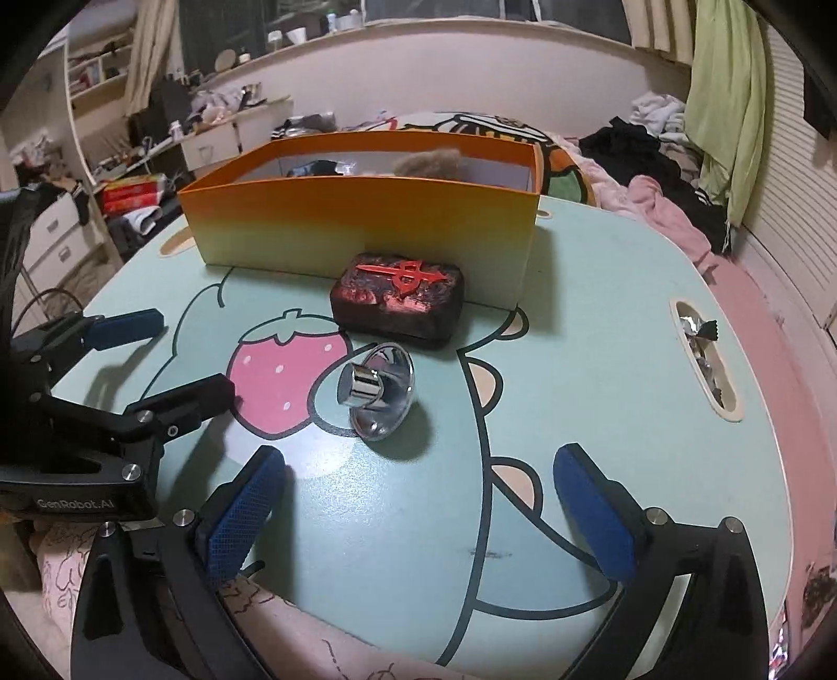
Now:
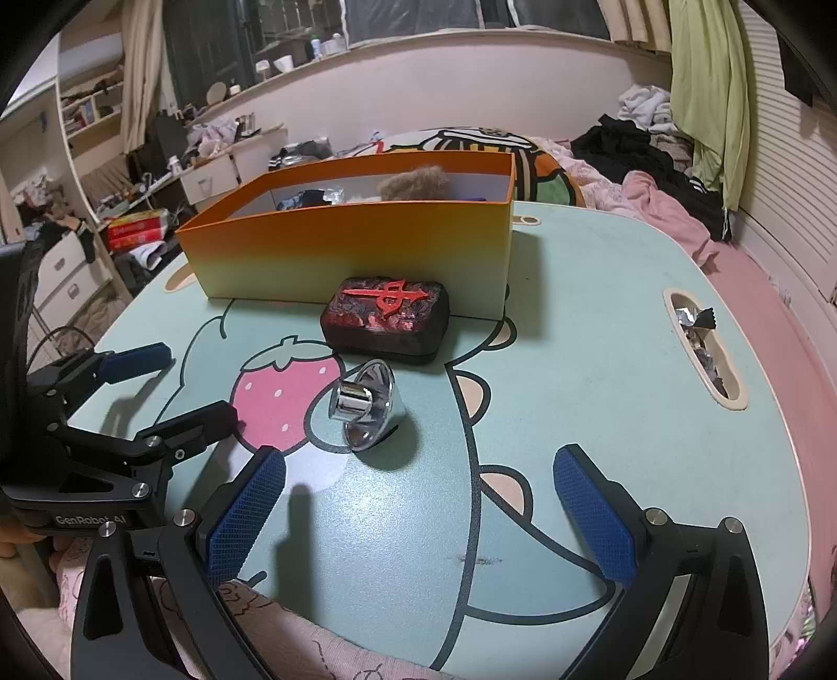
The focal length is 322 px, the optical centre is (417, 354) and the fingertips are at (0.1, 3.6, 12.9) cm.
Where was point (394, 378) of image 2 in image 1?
[412, 364]
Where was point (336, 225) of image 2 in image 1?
[349, 197]
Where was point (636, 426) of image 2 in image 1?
[639, 428]
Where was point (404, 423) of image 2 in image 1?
[415, 409]
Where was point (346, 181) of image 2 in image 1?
[359, 155]
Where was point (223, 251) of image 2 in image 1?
[226, 216]
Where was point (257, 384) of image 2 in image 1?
[257, 357]
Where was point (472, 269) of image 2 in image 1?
[491, 255]
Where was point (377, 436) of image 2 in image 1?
[393, 429]
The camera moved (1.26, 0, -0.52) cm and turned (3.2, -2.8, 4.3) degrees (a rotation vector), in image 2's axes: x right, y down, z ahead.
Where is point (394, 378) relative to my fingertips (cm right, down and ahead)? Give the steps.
In image 1: (412, 364)
Lens distortion: small
Corrected for the turn = (412, 364) rotated by (-3.2, 2.8, -4.3) degrees = (429, 382)
Shift in x = 429 - 394 = 35 px
Pixels from centre = 429 - 417 = 12 px
Depth = (focal length * move right - pixels from centre * move ahead) / shift = (322 * 1.26 - 12 * (-0.52)) / 35 = (405.72 - (-6.24)) / 35 = 411.96 / 35 = 11.8 cm
Right of the camera = (x - centre x) * depth / focal length = (394 - 417) * 11.8 / 322 = -0.8 cm
Down from the camera = (y - centre y) * depth / focal length = (378 - 354) * 11.8 / 322 = 0.9 cm
Offset = (right, down, depth) - fingertips = (-0.8, 0.9, 11.8) - (0.1, 3.6, 12.9) = (-0.9, -2.7, -1.1) cm
Between the fingers? no
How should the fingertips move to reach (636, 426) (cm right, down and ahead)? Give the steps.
In image 1: (639, 428)
Lens distortion: too large to triangulate
Depth by eye ~ 11.6 cm
Right of the camera ~ 9.6 cm
Down from the camera ~ 3.2 cm
Offset = (right, down, depth) - fingertips = (9.6, 3.2, 11.6) - (0.1, 3.6, 12.9) = (9.5, -0.4, -1.3) cm
Between the fingers? no
